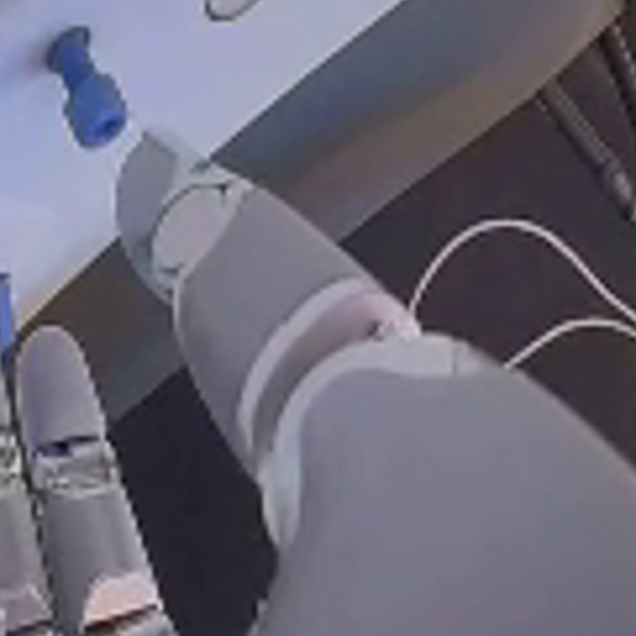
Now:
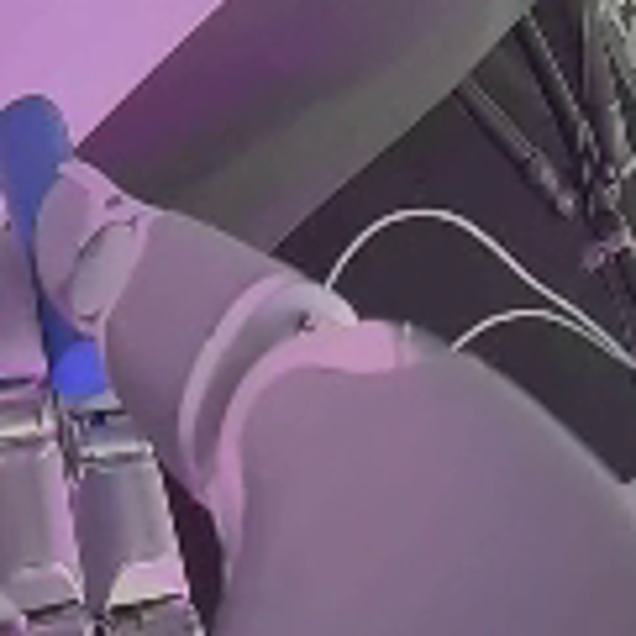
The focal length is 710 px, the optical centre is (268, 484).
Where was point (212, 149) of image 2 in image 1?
[324, 143]
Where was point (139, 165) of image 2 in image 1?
[261, 165]
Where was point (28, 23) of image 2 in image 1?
[204, 67]
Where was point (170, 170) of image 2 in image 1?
[285, 160]
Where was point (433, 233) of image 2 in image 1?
[515, 242]
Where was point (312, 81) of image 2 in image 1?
[415, 93]
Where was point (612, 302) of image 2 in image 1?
out of view
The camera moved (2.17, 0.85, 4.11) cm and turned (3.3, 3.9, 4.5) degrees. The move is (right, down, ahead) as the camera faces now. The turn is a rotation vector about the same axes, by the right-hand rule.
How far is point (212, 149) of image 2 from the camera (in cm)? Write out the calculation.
In image 1: (324, 143)
Lens distortion: too large to triangulate
Estimated depth ≈ 34.8 cm
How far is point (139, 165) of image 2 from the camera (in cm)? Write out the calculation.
In image 1: (261, 165)
Lens distortion: too large to triangulate
Estimated depth ≈ 30.1 cm
